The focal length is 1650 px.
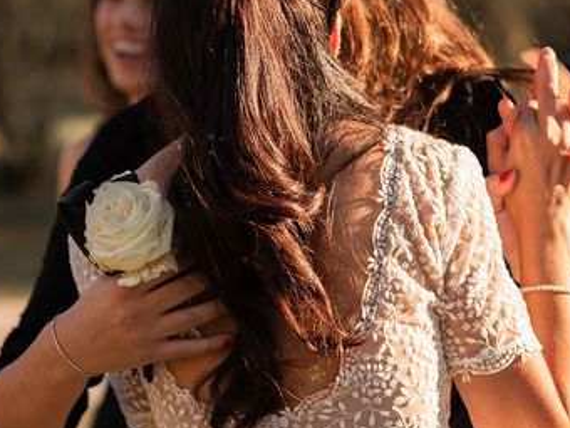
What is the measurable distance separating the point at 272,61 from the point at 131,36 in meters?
1.74

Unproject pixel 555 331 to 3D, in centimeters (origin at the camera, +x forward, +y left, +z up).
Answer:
(207, -34, -15)

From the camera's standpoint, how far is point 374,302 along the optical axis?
6.18 ft

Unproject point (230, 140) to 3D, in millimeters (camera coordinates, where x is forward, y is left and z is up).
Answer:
(1853, 61, 83)

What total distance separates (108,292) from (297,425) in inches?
10.9

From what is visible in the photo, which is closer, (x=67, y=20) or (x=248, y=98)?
(x=248, y=98)

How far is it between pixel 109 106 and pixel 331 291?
191cm

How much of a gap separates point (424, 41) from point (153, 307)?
0.57 metres

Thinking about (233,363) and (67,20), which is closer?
(233,363)

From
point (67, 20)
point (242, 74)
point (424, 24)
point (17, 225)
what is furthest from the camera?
point (17, 225)

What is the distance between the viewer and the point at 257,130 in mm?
1852

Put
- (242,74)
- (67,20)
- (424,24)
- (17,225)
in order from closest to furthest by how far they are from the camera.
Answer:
(242,74)
(424,24)
(67,20)
(17,225)

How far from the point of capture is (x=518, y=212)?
2139mm

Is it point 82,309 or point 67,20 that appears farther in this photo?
point 67,20

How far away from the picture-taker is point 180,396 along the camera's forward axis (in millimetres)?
2006

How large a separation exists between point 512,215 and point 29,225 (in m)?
13.8

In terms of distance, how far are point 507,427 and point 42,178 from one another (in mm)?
16207

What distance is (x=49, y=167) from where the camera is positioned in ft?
62.0

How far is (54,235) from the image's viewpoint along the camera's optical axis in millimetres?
2245

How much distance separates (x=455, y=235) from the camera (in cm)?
191

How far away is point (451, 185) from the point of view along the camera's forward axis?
1918 mm

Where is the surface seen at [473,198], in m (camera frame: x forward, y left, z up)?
(1.92, -0.22, 0.02)

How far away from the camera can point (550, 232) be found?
2.13 m
